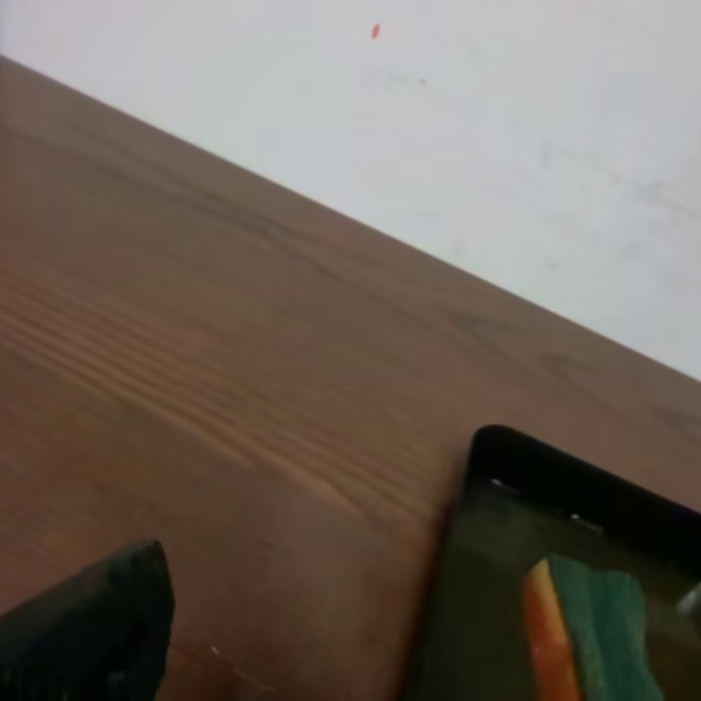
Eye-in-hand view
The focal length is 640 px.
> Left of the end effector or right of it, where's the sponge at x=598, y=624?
Right.
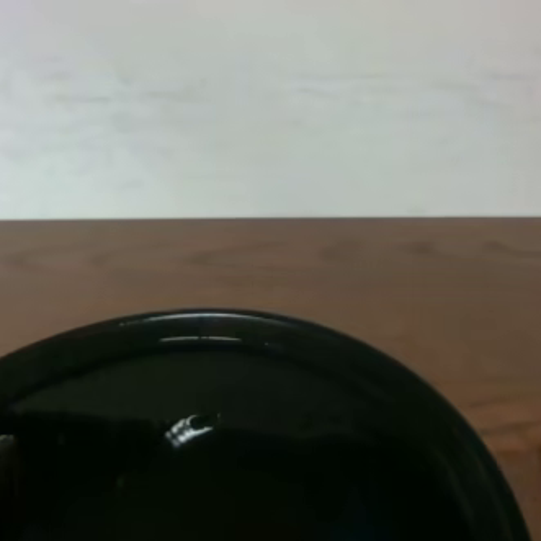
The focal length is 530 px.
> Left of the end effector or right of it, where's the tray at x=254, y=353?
Left.
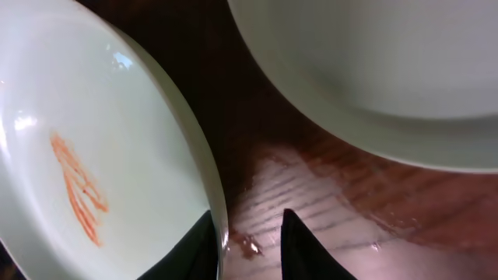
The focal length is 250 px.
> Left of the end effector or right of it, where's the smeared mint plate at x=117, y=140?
Left.
